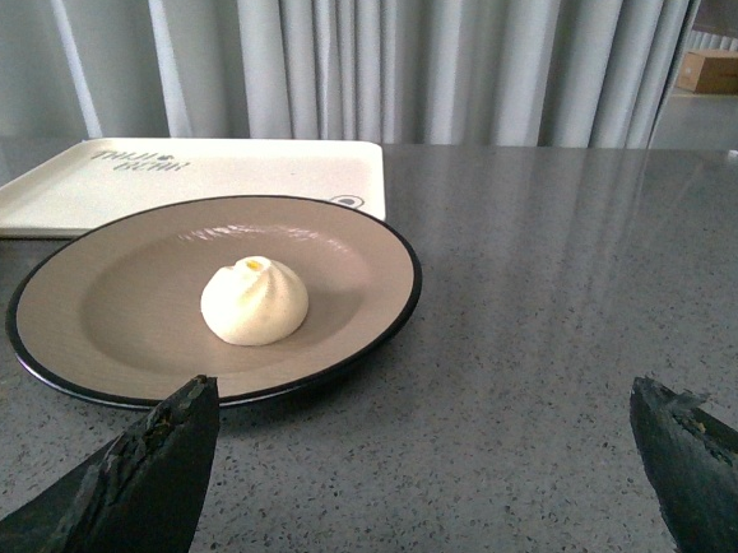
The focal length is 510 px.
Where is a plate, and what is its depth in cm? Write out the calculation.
Location: (107, 328)
Endpoints: (9, 309), (418, 293)
Span in pixels = √((418 - 9)² + (309 - 293)²) = 409 px
True span ≈ 20.9 cm
Depth = focal length × true span / span in pixels = 510 × 20.9 / 409 = 26.1 cm
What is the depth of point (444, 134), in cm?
71.4
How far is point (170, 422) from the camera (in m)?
0.081
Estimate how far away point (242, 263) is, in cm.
27.7
